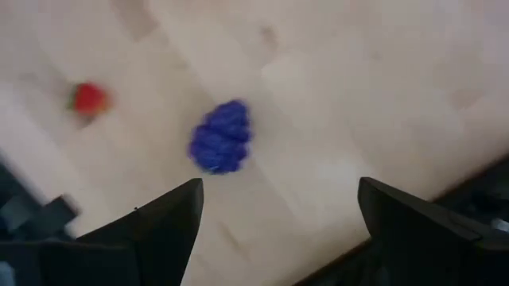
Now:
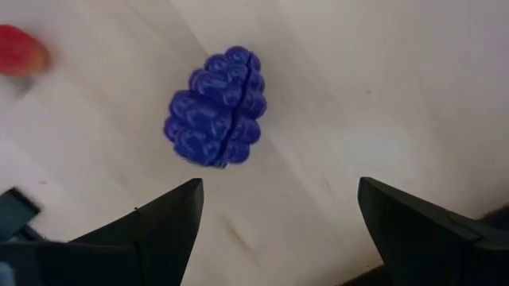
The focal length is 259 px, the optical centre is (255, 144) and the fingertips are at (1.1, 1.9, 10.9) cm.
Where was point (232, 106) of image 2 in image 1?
[231, 135]
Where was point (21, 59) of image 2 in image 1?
[91, 105]
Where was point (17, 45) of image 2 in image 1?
[92, 95]
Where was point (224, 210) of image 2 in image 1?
[220, 213]
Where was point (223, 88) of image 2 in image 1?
[226, 124]
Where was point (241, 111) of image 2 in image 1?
[236, 138]
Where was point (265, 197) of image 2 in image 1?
[251, 203]
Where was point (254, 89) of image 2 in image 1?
[245, 125]
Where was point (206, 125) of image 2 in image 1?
[215, 146]
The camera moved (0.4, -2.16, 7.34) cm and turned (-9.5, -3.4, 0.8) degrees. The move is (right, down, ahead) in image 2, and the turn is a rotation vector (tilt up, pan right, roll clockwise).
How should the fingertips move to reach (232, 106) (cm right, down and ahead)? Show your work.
In image 1: (231, 135)
Lens distortion: small
With the camera's turn undone = (231, 135) rotated by (9.5, 3.4, -0.8) degrees = (246, 92)
Disparity in x = 246 − 232 = 14 px
Pixels from centre = 246 − 255 = -9 px
Depth = (focal length × move right − pixels from centre × move ahead) / disparity = (259 × 0.4 − (-9) × 7.34) / 14 = (103.6 − (-66.06)) / 14 = 169.66 / 14 = 12.1 cm
Right of the camera = (x − centre x) × depth / focal length = (232 − 255) × 12.1 / 259 = -1.1 cm
Down from the camera = (y − centre y) × depth / focal length = (106 − 144) × 12.1 / 259 = -1.8 cm
Offset = (right, down, depth) − fingertips = (-1.1, -1.8, 12.1) − (1.1, 1.9, 10.9) = (-2.2, -3.7, 1.2) cm
Would closing now pinch that exact spot? no
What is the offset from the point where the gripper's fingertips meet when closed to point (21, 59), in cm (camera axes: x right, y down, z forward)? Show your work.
In image 1: (91, 105)
Lens distortion: small
With the camera's turn undone = (91, 105) rotated by (9.5, 3.4, -0.8) degrees = (105, 64)
Disparity in x = 105 − 21 = 84 px
Pixels from centre = 105 − 255 = -150 px
Depth = (focal length × move right − pixels from centre × move ahead) / disparity = (259 × 0.4 − (-150) × 7.34) / 84 = (103.6 − (-1101)) / 84 = 1204.6 / 84 = 14.3 cm
Right of the camera ≈ -13.1 cm
Down from the camera ≈ -4.7 cm
Offset = (right, down, depth) − fingertips = (-13.1, -4.7, 14.3) − (1.1, 1.9, 10.9) = (-14.2, -6.6, 3.4) cm
Would closing now pinch that exact spot? no
